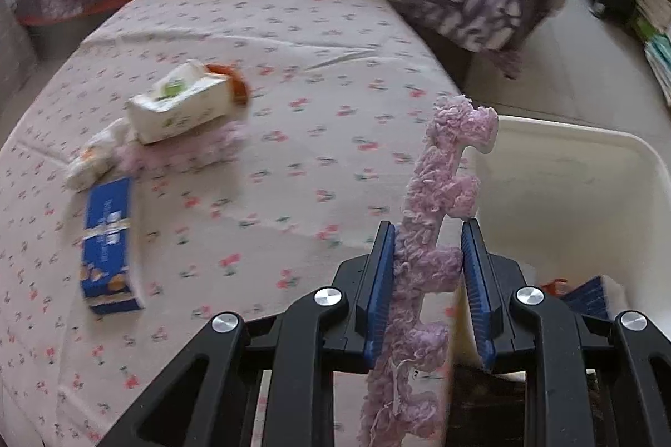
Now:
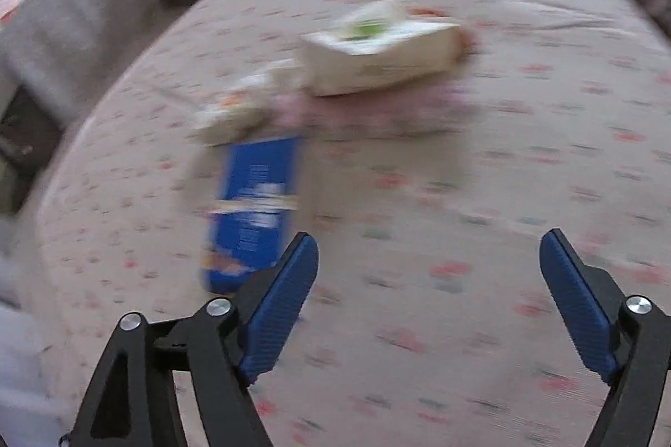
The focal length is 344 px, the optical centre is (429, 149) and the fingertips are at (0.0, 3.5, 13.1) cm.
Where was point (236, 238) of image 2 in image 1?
[98, 254]
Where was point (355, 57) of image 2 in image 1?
[160, 113]
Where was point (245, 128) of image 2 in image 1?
[99, 174]
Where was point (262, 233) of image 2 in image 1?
[112, 247]
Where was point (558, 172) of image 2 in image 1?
[306, 181]
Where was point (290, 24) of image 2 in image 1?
[129, 85]
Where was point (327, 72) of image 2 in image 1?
[144, 127]
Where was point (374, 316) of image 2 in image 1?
[185, 298]
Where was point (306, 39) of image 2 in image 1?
[129, 103]
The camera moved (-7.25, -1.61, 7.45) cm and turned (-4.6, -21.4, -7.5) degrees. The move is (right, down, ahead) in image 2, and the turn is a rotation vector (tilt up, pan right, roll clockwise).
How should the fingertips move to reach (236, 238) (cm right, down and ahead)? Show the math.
Same point in image 1: (98, 254)
Lens distortion: too large to triangulate
Estimated depth: about 16.5 cm
Right of the camera: about -10.7 cm
Down from the camera: about 4.9 cm
From the fingertips = (right, down, depth) - fingertips = (-10.7, 4.9, 16.5) - (0.0, 3.5, 13.1) = (-10.7, 1.4, 3.4) cm
Between the fingers? no
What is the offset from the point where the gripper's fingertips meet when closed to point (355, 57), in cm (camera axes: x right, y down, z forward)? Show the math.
Same point in image 1: (160, 113)
Lens distortion: too large to triangulate
Estimated depth: about 18.5 cm
Right of the camera: about -4.1 cm
Down from the camera: about -5.2 cm
From the fingertips = (right, down, depth) - fingertips = (-4.1, -5.2, 18.5) - (0.0, 3.5, 13.1) = (-4.1, -8.7, 5.4) cm
Between the fingers? no
